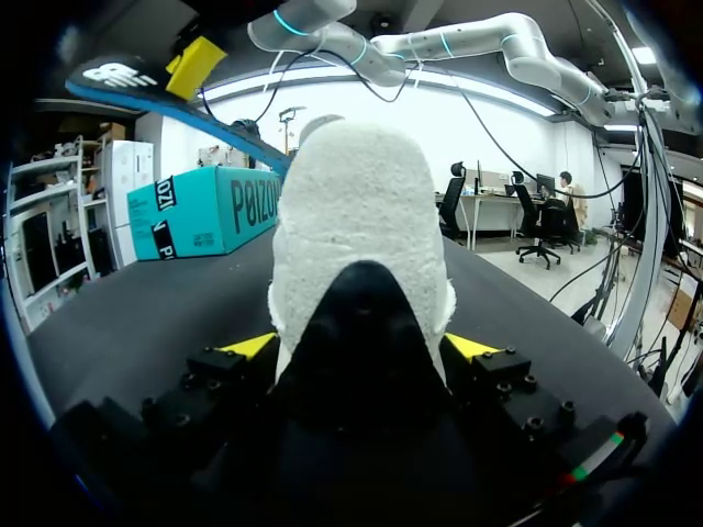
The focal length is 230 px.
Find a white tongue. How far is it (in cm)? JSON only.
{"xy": [357, 197], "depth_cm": 7.5}
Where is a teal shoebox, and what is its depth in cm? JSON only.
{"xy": [205, 211], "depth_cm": 33.1}
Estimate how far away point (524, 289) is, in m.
0.195
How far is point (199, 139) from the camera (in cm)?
278.0
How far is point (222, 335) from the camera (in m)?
0.149
